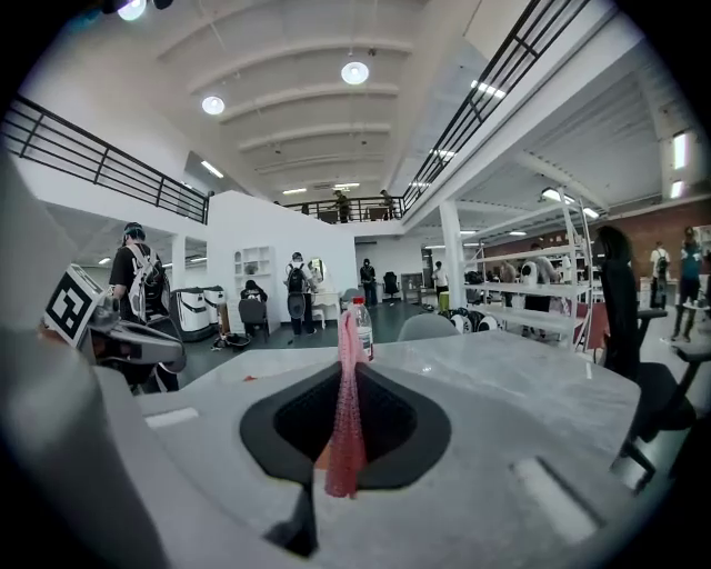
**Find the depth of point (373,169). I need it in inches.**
~259.2 in.

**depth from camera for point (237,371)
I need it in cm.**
~46.5 cm.

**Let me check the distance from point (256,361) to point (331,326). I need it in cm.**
~296.8 cm.

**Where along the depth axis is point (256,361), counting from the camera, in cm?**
~54.5 cm.

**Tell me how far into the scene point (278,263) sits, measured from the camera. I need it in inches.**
~142.3 in.

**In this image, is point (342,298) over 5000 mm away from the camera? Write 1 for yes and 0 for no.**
0

